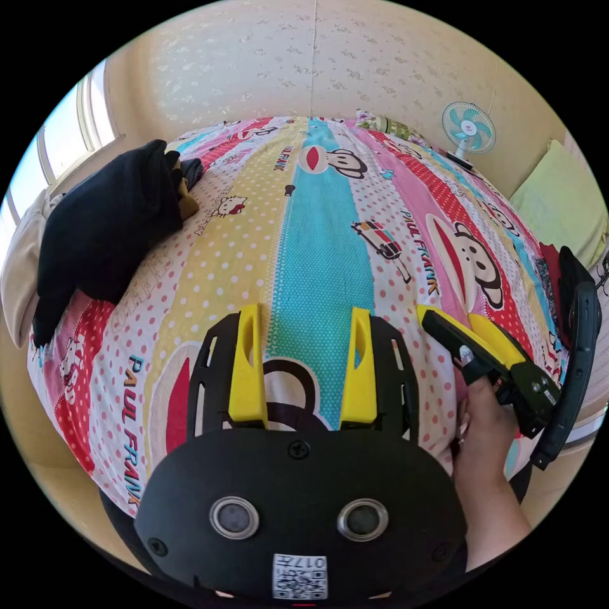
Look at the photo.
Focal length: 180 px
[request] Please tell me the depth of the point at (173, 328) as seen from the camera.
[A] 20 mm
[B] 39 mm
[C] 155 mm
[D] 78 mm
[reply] C
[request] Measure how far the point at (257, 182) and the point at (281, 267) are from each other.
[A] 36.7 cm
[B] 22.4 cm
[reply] B
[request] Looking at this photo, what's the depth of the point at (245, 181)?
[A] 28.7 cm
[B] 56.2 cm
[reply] A
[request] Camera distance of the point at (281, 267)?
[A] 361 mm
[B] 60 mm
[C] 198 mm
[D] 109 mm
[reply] C
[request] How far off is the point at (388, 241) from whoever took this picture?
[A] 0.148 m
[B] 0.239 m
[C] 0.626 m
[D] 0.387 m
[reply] B
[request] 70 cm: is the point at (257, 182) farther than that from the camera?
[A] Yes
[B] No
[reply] B
